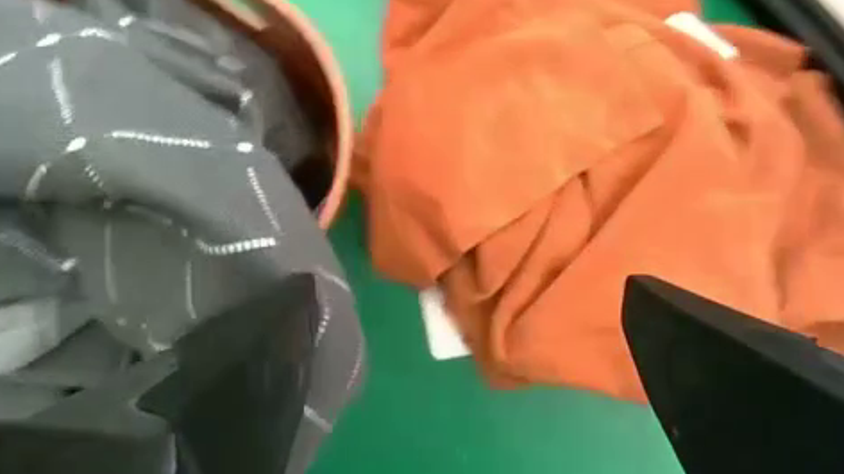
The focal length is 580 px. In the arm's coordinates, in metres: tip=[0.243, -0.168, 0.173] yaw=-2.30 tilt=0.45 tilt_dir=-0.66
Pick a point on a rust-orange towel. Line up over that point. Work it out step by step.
Rust-orange towel: at (587, 152)
Spot straight below the gripper: (462, 274)
Error right in the image ≈ 0.053 m
Error up in the image ≈ 0.052 m
Image right, in the arm's axes = (cos(yaw), sin(yaw)) = (cos(-2.30), sin(-2.30)) = (-0.666, -0.746)
Image up, in the arm's axes = (-sin(yaw), cos(yaw)) = (0.746, -0.666)
Move = error right * image right + error up * image up = 0.053 * (-0.666, -0.746) + 0.052 * (0.746, -0.666) = (0.003, -0.074) m
Target = tip + move = (0.243, -0.168) + (0.003, -0.074) = (0.246, -0.242) m
Length of the move = sqrt(0.003^2 + (-0.074)^2) = 0.074 m
Already lined up (within 0.02 m)? 0.074 >= 0.02, so no
